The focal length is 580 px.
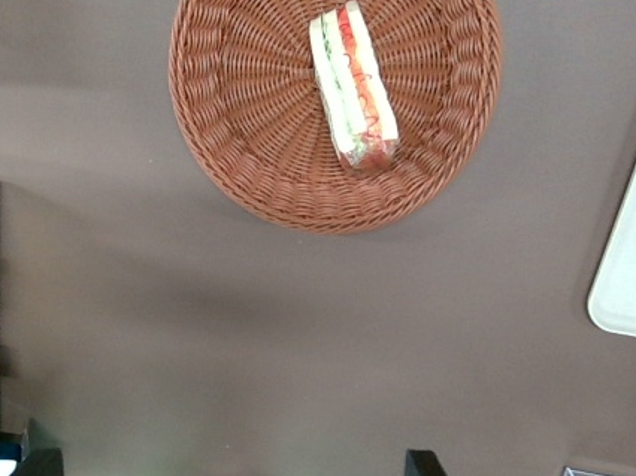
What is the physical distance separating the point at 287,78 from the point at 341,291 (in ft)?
0.754

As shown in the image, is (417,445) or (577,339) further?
(417,445)

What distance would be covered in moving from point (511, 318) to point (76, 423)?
53.8cm

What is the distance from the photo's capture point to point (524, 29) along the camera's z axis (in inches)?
21.86

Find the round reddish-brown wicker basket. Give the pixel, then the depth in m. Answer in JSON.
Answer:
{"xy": [248, 132], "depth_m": 0.580}

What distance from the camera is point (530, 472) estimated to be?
0.686 meters

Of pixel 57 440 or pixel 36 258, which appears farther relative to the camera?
pixel 57 440

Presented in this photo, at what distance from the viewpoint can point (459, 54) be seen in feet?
1.778

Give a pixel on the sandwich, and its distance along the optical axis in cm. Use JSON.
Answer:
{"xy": [353, 85], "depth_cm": 48.3}

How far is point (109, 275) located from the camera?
64.4 centimetres

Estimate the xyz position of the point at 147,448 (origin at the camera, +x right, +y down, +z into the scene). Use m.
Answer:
(-0.217, 0.267, 0.706)

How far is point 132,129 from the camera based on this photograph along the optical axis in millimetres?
597

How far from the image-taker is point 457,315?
63.6 centimetres

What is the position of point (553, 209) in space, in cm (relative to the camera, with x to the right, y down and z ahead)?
(23.6, -2.8, 59.9)

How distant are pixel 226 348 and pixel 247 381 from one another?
0.158 feet

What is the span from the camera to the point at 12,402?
27.46 inches

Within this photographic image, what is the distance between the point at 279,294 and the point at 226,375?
0.123 metres

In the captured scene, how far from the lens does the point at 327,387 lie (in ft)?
2.192

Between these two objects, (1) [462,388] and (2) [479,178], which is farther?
(1) [462,388]
